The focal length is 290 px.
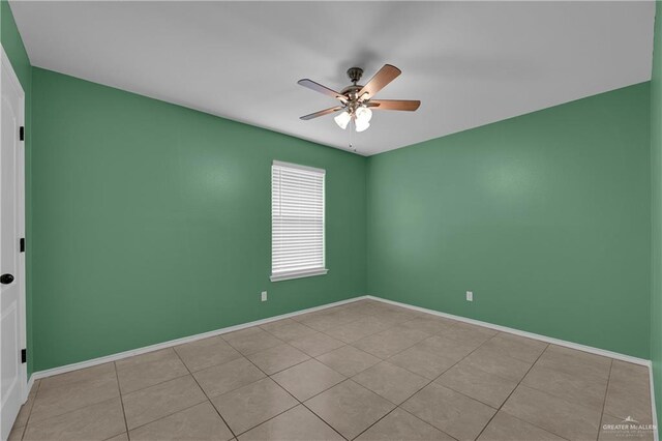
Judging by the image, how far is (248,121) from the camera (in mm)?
3686

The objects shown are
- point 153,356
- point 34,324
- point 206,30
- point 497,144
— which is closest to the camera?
point 206,30

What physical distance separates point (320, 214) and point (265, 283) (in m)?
1.39

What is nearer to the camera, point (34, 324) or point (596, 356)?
point (34, 324)

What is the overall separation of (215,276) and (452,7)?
11.1 feet

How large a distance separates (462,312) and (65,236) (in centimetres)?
455

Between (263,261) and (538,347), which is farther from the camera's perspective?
(263,261)

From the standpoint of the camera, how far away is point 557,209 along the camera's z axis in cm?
320

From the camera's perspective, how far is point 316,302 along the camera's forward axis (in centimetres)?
450

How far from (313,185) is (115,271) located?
2746 mm

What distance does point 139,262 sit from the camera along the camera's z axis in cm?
293

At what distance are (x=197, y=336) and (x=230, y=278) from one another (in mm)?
724

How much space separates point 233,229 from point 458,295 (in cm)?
319

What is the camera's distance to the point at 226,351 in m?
2.97

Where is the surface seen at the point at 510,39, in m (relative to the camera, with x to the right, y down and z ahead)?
(1.31, -1.32, 2.11)

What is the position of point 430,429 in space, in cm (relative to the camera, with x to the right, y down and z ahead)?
(64, 133, 183)

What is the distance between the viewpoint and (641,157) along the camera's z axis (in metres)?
2.72

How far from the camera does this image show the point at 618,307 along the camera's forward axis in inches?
111

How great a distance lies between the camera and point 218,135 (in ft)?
11.5

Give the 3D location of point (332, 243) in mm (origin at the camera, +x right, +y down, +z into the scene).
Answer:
(26, 387, 4781)

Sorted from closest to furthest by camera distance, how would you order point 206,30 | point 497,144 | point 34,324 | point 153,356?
point 206,30
point 34,324
point 153,356
point 497,144

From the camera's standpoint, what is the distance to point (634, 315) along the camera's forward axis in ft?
9.00
